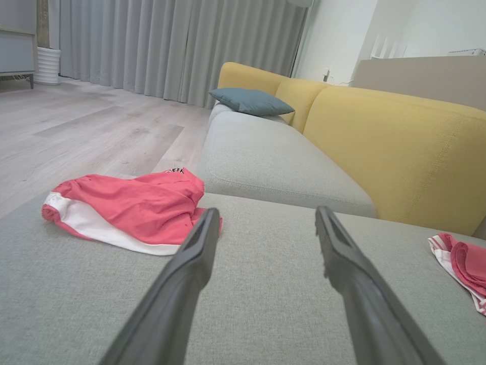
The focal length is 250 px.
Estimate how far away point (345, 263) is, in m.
0.076
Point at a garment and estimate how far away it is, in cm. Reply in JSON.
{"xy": [138, 213], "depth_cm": 30.8}
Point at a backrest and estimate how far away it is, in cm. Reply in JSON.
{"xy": [426, 151], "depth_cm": 69.4}
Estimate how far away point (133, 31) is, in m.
3.058
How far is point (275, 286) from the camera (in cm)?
29.2
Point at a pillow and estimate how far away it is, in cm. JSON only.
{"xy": [251, 102], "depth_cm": 169.1}
